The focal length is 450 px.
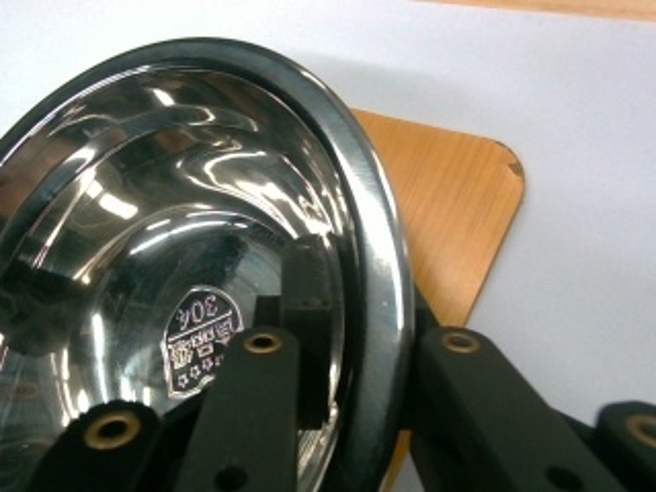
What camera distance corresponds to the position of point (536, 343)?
10.5cm

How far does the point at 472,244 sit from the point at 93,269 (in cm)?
12.1

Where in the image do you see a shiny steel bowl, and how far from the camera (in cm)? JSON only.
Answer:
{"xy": [119, 255], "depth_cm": 14.6}

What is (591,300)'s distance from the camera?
10.4 cm

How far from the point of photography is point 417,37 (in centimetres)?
14.4

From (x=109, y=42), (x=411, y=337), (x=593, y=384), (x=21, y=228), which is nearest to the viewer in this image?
(x=411, y=337)

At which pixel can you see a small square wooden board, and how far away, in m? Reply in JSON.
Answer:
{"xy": [460, 206], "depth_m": 0.118}

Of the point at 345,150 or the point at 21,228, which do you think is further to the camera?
the point at 21,228

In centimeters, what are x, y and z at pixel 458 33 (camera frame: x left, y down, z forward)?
(-4.0, -6.5, 14.0)

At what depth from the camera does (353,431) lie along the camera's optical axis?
0.069 meters

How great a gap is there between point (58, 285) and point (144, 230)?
1.42 inches

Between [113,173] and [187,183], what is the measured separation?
27 millimetres

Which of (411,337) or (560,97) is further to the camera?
(560,97)

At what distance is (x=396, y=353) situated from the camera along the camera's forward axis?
7.1 cm

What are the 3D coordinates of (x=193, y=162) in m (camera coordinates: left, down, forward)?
(0.040, -0.025, 0.131)

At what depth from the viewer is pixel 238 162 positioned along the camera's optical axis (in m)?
0.122

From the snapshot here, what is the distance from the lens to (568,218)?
111 millimetres

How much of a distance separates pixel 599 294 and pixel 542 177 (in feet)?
0.104

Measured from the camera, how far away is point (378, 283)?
7.5 cm
